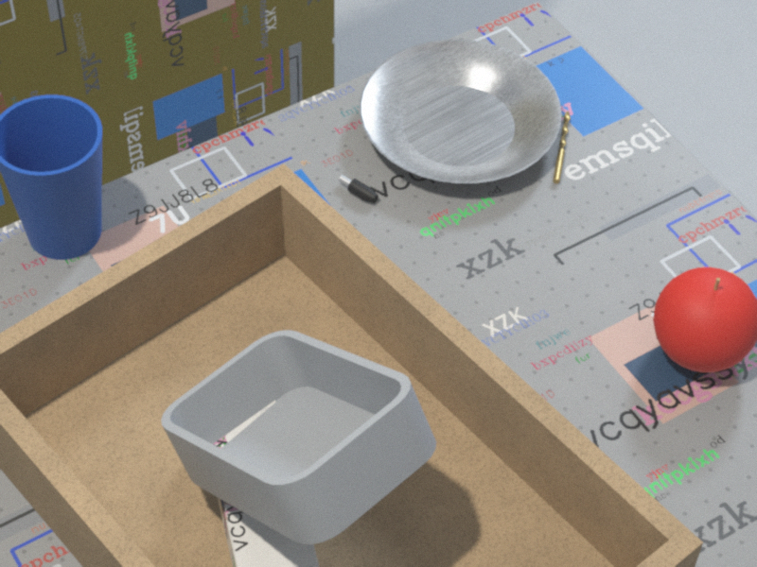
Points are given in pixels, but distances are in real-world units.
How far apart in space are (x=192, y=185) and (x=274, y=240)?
9.7cm

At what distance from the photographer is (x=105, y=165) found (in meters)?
1.715

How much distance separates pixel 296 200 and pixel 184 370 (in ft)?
0.442

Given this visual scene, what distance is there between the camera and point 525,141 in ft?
4.062

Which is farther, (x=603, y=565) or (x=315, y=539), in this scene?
(x=603, y=565)

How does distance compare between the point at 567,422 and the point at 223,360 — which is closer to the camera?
the point at 567,422

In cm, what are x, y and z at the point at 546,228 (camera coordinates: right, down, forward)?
(12.0, -3.9, 119.8)

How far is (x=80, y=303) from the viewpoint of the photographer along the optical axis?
3.452 feet

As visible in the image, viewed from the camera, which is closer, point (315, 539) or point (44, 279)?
point (315, 539)

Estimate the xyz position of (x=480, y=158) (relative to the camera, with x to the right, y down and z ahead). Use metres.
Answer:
(0.075, -0.092, 1.234)

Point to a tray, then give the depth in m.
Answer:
(301, 434), 1.009 m

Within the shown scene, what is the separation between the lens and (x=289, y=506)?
906mm

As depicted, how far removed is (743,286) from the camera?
1.092 metres

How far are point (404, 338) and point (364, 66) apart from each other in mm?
1279

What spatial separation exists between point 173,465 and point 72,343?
0.332 feet

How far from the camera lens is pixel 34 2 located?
1.513 m

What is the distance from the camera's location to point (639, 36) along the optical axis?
2374 millimetres

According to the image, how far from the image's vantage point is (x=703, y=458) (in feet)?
3.538
